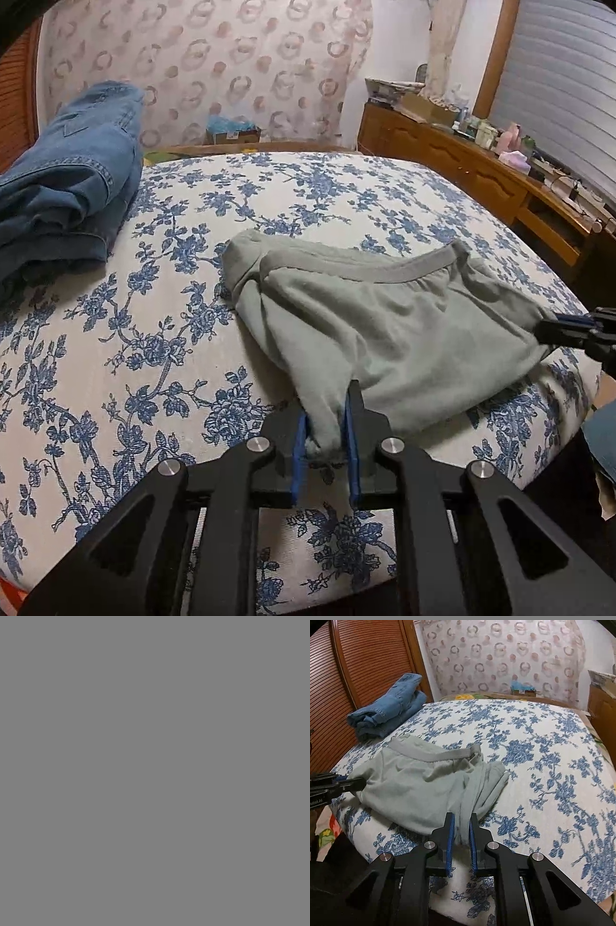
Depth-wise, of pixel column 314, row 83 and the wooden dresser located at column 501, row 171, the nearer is the wooden dresser located at column 501, row 171.
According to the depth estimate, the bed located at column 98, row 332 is sixteen centimetres from the camera.
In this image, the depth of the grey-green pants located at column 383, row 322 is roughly fourteen centimetres.
